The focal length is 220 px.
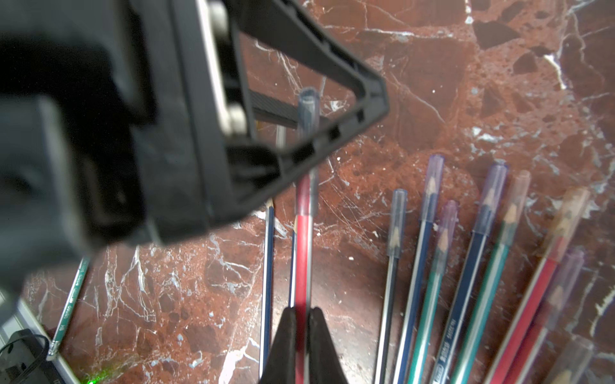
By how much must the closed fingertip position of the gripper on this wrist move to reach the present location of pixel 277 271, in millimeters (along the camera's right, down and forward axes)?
(-20, 10, 85)

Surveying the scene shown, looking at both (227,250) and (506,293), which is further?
(227,250)

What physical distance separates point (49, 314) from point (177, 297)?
0.182m

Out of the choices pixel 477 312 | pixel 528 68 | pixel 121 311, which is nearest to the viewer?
pixel 477 312

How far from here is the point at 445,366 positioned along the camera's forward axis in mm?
133

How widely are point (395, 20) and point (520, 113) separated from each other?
4.79 inches

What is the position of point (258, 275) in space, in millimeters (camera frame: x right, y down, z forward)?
(-37, 65, 185)

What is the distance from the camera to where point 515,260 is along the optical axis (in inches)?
5.44

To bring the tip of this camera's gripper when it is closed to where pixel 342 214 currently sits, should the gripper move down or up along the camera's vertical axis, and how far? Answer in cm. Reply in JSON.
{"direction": "up", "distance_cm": 3.5}

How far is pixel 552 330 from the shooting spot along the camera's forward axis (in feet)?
0.400

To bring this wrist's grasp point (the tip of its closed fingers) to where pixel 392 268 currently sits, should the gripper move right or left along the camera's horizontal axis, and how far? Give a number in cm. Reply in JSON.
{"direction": "right", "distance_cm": 6.3}

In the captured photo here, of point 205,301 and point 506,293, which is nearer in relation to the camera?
point 506,293

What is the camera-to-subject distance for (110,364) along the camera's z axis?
0.211 metres

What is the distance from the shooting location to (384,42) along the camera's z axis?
7.49 inches

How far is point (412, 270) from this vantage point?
148mm

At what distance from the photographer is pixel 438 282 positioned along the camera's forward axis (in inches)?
5.60

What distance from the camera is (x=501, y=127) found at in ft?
0.505

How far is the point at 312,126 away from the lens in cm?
9.3

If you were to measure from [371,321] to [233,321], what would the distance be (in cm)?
11.4

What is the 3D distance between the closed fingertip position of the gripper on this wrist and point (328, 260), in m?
0.078

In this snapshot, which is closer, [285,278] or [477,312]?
[477,312]

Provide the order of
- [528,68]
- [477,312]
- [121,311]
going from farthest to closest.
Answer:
[121,311], [528,68], [477,312]

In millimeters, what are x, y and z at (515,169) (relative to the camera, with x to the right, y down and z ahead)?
(146, -15, 147)

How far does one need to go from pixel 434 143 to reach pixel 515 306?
0.110 m

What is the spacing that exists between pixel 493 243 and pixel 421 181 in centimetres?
5.7

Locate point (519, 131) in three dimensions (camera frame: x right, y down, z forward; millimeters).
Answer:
(153, -41, 150)

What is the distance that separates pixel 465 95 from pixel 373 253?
0.132m
